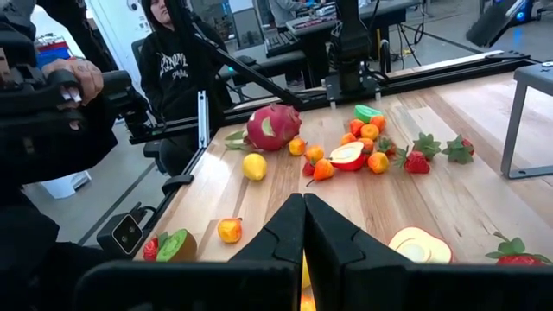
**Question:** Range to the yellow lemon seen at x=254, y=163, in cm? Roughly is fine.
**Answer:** 47cm

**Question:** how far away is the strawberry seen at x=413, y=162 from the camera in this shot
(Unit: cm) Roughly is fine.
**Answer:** 39cm

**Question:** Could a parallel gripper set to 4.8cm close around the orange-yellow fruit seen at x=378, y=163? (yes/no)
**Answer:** Yes

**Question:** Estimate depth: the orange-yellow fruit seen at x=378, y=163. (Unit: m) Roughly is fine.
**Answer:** 0.41m

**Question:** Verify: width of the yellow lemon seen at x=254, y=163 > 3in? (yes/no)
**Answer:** No

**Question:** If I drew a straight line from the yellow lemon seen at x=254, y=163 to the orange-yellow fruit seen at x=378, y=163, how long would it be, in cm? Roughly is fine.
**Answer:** 20cm

